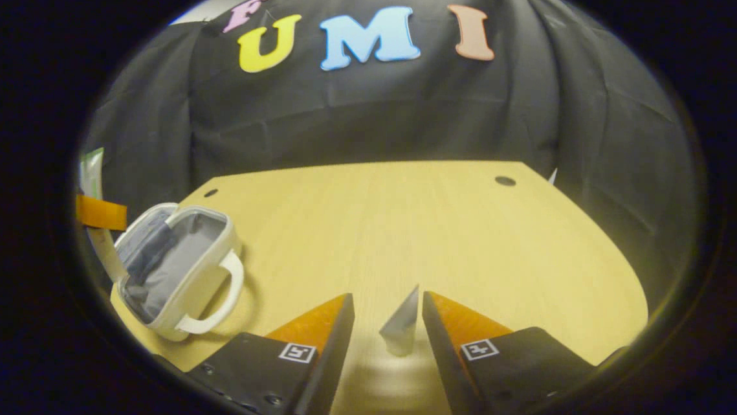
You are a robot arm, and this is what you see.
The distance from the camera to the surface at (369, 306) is 20 centimeters.
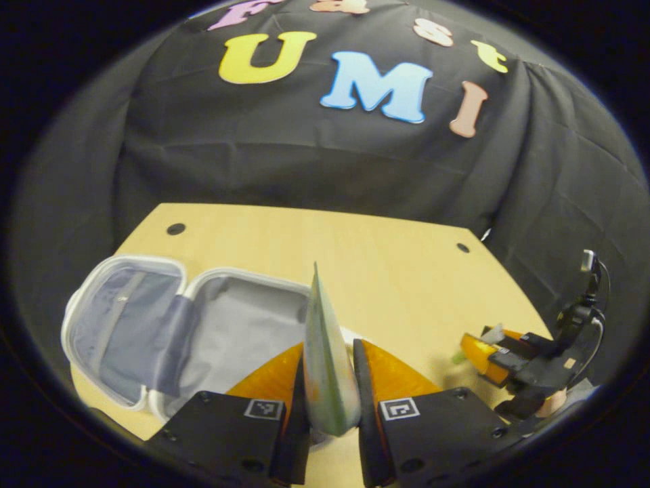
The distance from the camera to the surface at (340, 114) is 67 centimeters.
